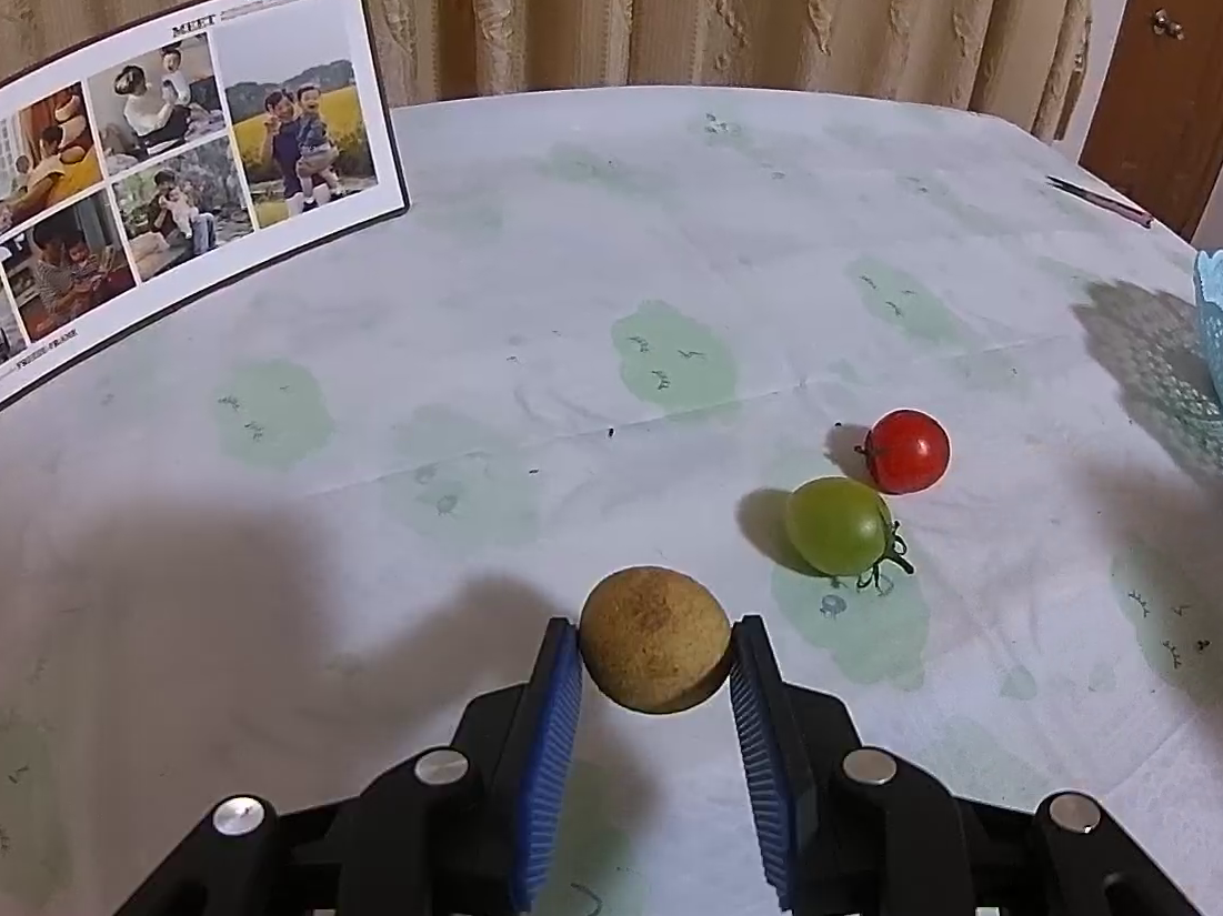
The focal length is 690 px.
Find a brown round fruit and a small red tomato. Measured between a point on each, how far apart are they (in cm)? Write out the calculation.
Brown round fruit: pixel (654, 638), depth: about 11.1 cm
Small red tomato: pixel (908, 450), depth: about 20.4 cm
Gap in the image plane: about 8.6 cm
Depth gap = 20.4 - 11.1 = 9.3 cm
Distance = sqrt(gap in the image plane^2 + depth gap^2) = sqrt(8.6^2 + 9.3^2) = 12.7 cm
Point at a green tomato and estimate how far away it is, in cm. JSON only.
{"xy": [838, 525], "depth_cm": 17.9}
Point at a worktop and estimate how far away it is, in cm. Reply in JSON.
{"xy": [441, 442], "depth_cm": 21.7}
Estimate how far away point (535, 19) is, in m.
0.683
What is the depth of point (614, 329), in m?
0.264
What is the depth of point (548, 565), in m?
0.187
